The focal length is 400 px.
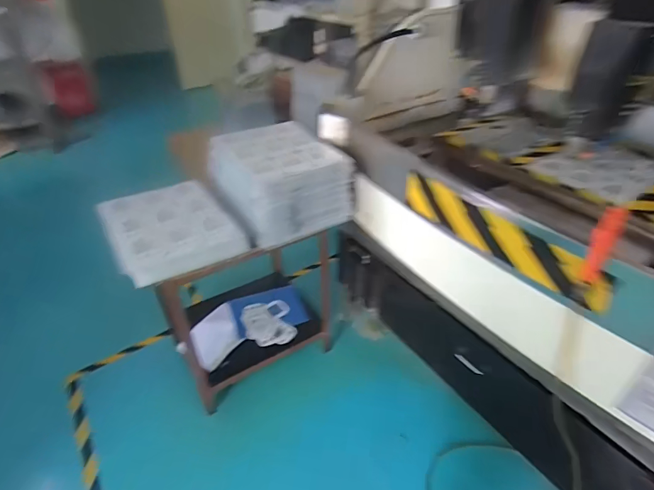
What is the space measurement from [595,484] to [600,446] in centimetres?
13.2

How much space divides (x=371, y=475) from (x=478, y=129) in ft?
4.37

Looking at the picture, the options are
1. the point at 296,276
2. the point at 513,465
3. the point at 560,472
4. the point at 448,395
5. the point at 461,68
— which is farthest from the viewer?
the point at 296,276

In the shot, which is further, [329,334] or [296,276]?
[296,276]

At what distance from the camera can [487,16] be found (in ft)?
4.74

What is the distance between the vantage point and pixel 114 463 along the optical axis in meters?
1.32

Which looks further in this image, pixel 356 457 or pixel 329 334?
pixel 329 334

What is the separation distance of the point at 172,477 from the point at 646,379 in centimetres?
137.3

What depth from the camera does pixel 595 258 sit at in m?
0.72

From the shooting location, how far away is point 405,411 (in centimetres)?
148.4

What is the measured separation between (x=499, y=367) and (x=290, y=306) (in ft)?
2.82

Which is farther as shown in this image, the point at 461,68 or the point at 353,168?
the point at 461,68

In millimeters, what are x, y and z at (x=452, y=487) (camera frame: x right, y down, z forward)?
(407, 789, 1286)

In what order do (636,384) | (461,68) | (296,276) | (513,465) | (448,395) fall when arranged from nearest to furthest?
1. (636,384)
2. (513,465)
3. (448,395)
4. (461,68)
5. (296,276)

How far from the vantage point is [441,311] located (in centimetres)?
140.5

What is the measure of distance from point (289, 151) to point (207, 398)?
91.0 cm

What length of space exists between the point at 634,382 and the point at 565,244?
0.30 meters

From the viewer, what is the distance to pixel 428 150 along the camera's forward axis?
180.9 centimetres

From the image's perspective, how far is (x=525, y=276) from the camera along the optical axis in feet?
2.85

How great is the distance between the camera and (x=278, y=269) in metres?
1.85

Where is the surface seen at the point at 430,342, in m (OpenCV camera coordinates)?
(0.396, 0.376, 1.520)

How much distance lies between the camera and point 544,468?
1164 mm

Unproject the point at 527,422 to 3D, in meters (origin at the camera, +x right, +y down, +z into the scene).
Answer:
(0.596, 0.529, 1.177)
